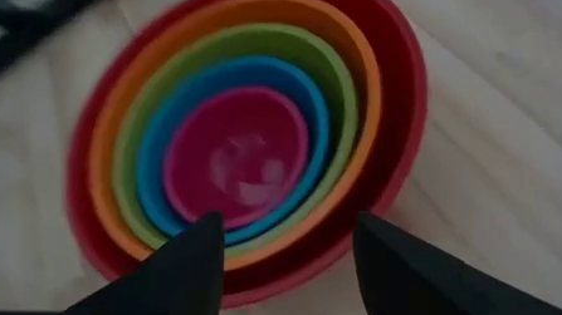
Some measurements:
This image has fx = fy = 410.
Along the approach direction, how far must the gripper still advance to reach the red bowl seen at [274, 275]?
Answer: Roughly 0.081 metres.
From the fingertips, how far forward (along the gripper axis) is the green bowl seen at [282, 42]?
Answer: Looks like 0.228 metres.
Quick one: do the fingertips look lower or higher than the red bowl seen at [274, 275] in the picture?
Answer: In the picture, the fingertips appear higher than the red bowl seen at [274, 275].
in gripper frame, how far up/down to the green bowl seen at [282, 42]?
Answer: For the arm to point straight at the green bowl seen at [282, 42], its up/down shift in the gripper's own frame is 0.028 metres up.
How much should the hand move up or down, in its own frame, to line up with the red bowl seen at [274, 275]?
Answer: The up/down offset of the red bowl seen at [274, 275] from the tool axis, in gripper coordinates, is 0.077 metres down.
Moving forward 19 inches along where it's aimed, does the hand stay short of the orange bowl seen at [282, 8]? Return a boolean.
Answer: False
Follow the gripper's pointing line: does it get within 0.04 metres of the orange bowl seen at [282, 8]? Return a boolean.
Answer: False
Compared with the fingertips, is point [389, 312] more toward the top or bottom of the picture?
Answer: Point [389, 312] is nearer the bottom of the picture than the fingertips.
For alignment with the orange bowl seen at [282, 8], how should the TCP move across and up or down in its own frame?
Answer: It's 0.014 metres to the right and 0.053 metres up.
